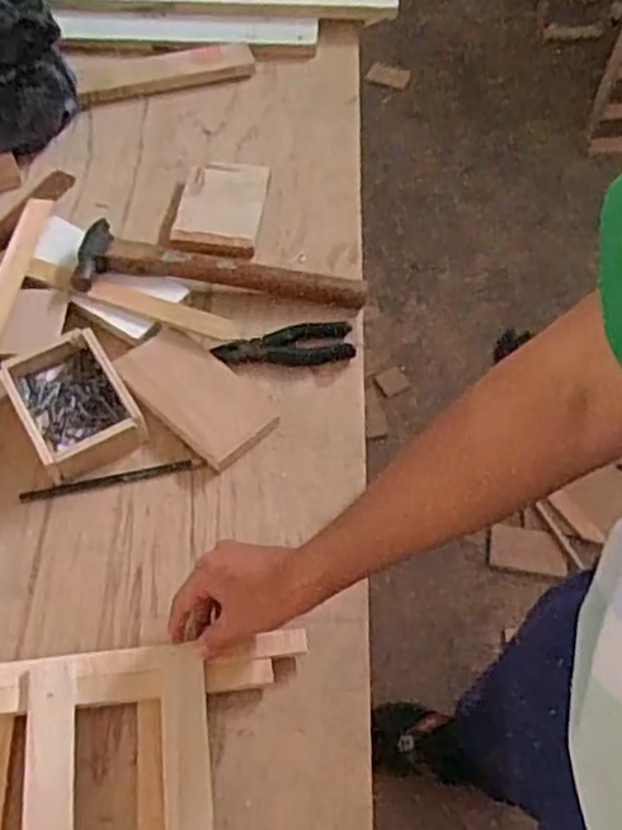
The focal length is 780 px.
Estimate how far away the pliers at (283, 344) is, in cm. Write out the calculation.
Edges: (211, 353), (352, 330)
Physical size across the line of sight ≈ 14.7 cm
Size in the image = √((352 - 211)² + (353 - 330)²) = 143 px
Distance from the camera = focal length × physical size / size in the image = 780 × 14.7 / 143 = 80.2 cm
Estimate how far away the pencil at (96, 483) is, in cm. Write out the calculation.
Edges: (18, 498), (196, 462)
Physical size across the line of sight ≈ 16.6 cm
Size in the image = √((196 - 18)² + (498 - 462)²) = 182 px
Distance from the camera = focal length × physical size / size in the image = 780 × 16.6 / 182 = 71.1 cm
